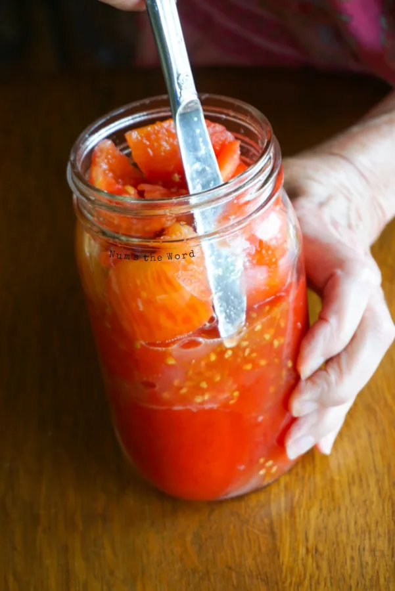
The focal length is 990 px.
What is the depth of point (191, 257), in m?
0.381
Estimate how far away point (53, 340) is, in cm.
53.1
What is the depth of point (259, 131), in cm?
42.0
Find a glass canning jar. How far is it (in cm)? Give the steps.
Pixel: (173, 314)
Endpoints: (163, 98), (212, 498)
Size in pixels = sqrt((212 - 163)**2 + (498 - 98)**2) = 403 px
Real size ~ 16.6 cm
Depth = focal length * real size / size in pixels = 990 * 16.6 / 403 = 40.8 cm
